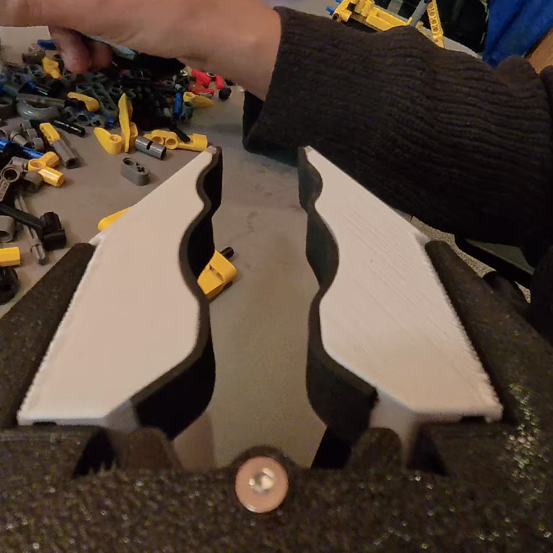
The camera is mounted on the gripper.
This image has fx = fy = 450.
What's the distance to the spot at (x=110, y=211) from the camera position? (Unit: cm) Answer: 20.4 cm
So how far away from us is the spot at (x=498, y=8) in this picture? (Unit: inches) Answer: 63.7 in
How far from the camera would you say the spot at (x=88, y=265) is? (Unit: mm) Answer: 88 mm
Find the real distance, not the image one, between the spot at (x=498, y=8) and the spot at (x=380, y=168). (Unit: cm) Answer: 187.0 cm
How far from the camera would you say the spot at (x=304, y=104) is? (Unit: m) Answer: 0.231 m
